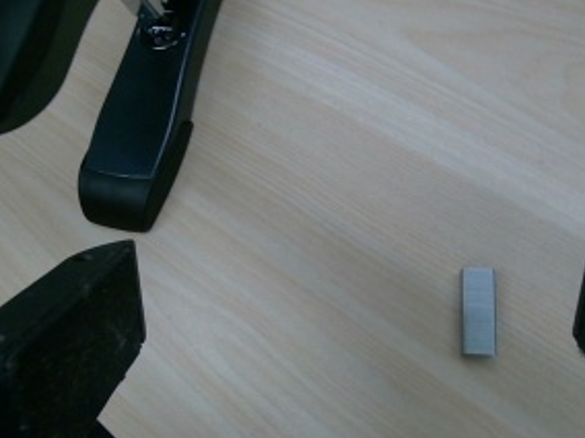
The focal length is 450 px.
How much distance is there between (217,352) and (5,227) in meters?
0.151

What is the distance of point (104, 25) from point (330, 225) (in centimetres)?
19.5

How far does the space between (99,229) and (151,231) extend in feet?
0.104

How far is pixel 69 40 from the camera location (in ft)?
0.478

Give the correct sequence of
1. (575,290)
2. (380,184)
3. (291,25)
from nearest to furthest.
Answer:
(575,290) < (380,184) < (291,25)

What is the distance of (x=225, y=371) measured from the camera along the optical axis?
0.205 m

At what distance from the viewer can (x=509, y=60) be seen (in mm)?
206

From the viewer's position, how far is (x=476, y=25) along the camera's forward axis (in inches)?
8.48

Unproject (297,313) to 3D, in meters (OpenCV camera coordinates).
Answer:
(0.003, 0.043, 0.203)

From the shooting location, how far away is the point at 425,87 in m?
0.214

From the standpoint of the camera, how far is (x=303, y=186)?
218 millimetres

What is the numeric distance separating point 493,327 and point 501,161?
0.245 feet

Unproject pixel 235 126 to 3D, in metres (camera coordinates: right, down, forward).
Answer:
(-0.029, -0.048, 0.237)

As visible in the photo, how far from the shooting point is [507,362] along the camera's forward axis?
0.174 m

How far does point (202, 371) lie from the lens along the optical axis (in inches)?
8.18

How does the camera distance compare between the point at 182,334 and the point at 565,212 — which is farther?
the point at 182,334

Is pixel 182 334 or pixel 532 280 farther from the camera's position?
pixel 182 334

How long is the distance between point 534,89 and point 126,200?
20.0 cm

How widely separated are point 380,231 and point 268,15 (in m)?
0.139

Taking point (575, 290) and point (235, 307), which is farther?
point (235, 307)

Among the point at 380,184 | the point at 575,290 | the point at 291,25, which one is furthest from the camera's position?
the point at 291,25

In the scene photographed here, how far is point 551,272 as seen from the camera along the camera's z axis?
0.178m

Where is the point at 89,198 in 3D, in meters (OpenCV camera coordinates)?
(-0.102, -0.010, 0.232)
